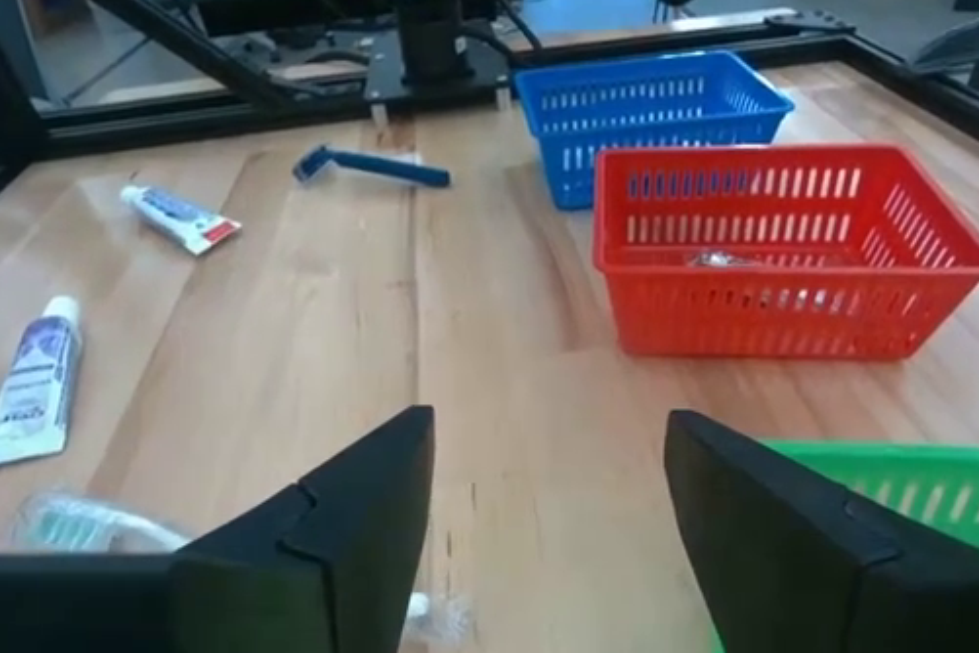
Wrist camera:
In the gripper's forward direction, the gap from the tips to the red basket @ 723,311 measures 154 mm.
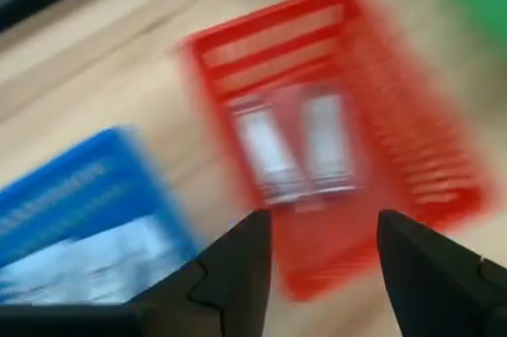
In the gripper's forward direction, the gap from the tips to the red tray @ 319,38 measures 171 mm.
